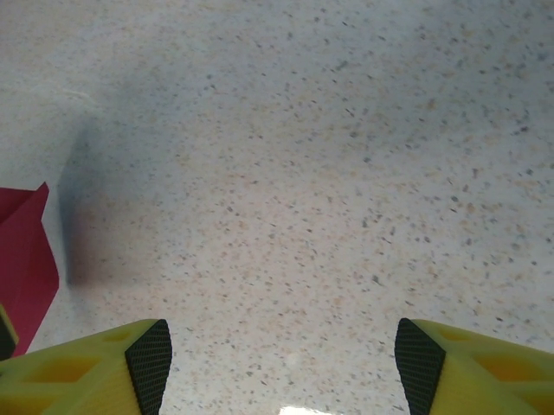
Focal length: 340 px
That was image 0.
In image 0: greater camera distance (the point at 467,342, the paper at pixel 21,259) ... the paper at pixel 21,259
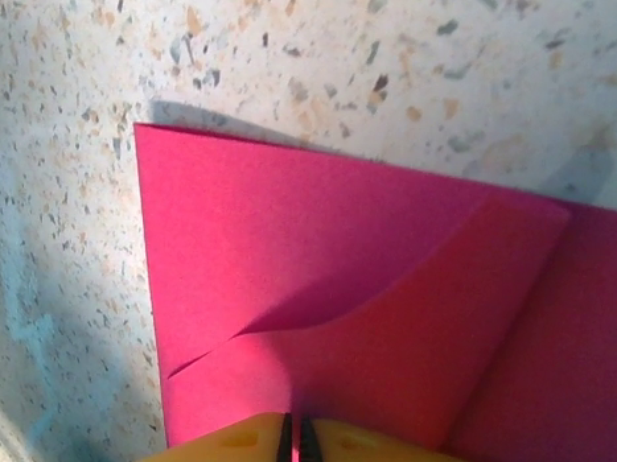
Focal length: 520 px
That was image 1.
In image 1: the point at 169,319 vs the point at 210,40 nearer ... the point at 210,40
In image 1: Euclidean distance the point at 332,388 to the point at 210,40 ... 6 centimeters
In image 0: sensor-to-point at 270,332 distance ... 22 centimeters
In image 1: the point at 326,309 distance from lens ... 8 centimeters
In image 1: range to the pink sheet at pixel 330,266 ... 8 centimeters
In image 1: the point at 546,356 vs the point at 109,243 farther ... the point at 109,243
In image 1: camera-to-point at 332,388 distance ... 8 centimeters
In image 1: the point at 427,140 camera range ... 7 centimeters
